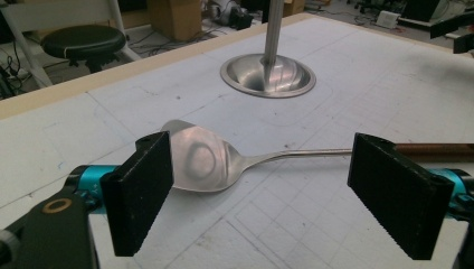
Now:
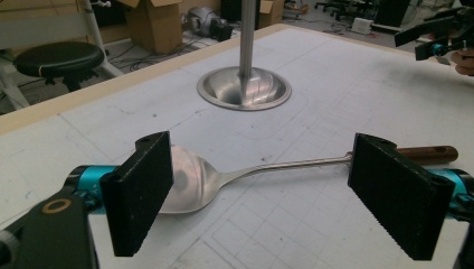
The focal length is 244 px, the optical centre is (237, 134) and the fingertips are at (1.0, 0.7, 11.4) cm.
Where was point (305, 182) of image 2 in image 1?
[329, 170]
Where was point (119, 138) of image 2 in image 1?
[144, 117]
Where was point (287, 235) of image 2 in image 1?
[310, 221]
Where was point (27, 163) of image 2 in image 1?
[59, 135]
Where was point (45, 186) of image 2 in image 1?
[75, 159]
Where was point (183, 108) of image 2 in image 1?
[207, 91]
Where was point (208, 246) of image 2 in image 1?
[231, 225]
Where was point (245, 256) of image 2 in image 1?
[267, 237]
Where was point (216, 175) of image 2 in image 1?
[239, 158]
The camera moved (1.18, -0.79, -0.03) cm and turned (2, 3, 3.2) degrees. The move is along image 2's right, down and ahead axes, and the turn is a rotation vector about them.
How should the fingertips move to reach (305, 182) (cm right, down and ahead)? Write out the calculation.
Same point in image 1: (329, 170)
Lens distortion: small
Corrected for the turn = (329, 170) rotated by (-2, -3, -3.2) degrees = (317, 173)
Shift in x = 317 - 305 = 12 px
Pixels from centre = 317 - 237 = 80 px
Depth = (focal length · move right - pixels from centre · move ahead) / shift = (244 · 1.18 - 80 · (-0.03)) / 12 = (287.92 - (-2.4)) / 12 = 290.32 / 12 = 24.2 cm
Right of the camera = (x - centre x) · depth / focal length = (305 - 237) · 24.2 / 244 = 6.7 cm
Down from the camera = (y - centre y) · depth / focal length = (182 - 134) · 24.2 / 244 = 4.8 cm
From the fingertips = (right, down, depth) - fingertips = (6.7, 4.8, 24.2) - (1.0, 0.7, 11.4) = (5.7, 4.1, 12.8) cm
Between the fingers? no
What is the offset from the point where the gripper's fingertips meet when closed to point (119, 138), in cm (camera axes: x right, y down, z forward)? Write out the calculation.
Same point in image 1: (144, 117)
Lens distortion: small
Corrected for the turn = (144, 117) rotated by (-2, -3, -3.2) degrees = (129, 131)
Shift in x = 129 - 119 = 10 px
Pixels from centre = 129 - 237 = -108 px
Depth = (focal length · move right - pixels from centre · move ahead) / shift = (244 · 1.18 - (-108) · (-0.03)) / 10 = (287.92 - 3.24) / 10 = 284.68 / 10 = 28.5 cm
Right of the camera = (x - centre x) · depth / focal length = (119 - 237) · 28.5 / 244 = -13.8 cm
Down from the camera = (y - centre y) · depth / focal length = (138 - 134) · 28.5 / 244 = 0.5 cm
From the fingertips = (right, down, depth) - fingertips = (-13.8, 0.5, 28.5) - (1.0, 0.7, 11.4) = (-14.8, -0.2, 17.1) cm
Between the fingers? no
